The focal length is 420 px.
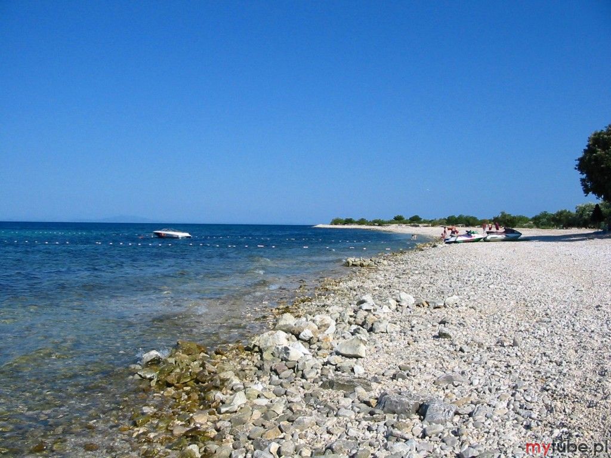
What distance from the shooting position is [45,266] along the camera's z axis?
1014 inches

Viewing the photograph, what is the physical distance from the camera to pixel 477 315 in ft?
32.1

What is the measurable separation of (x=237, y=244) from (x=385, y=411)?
157 ft

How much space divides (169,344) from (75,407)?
11.3 ft

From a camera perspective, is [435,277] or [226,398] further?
[435,277]

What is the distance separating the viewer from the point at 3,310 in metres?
13.3

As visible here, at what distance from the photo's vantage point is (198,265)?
89.3 ft

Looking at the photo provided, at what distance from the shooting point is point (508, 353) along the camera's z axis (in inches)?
279

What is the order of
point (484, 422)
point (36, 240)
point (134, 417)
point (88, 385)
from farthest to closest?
point (36, 240), point (88, 385), point (134, 417), point (484, 422)

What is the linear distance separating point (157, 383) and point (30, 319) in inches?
285

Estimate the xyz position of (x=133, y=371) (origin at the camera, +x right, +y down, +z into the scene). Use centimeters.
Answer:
(-330, 273, 809)

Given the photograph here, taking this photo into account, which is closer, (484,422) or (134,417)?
(484,422)

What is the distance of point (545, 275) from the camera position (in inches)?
590

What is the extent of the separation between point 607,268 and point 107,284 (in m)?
20.6

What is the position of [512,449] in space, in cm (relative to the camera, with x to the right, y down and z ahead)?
(218, 233, 444)

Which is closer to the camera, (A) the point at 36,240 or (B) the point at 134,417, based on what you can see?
(B) the point at 134,417

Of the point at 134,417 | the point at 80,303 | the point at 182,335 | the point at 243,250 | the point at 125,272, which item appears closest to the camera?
the point at 134,417

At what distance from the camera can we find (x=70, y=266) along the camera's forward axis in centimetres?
2556

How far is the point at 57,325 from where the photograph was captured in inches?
455

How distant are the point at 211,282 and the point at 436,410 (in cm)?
1603

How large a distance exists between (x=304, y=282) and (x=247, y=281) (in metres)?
2.75

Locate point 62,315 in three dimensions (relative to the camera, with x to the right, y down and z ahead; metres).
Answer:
(-7.45, 2.64, 12.91)

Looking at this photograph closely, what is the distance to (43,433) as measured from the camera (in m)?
5.83
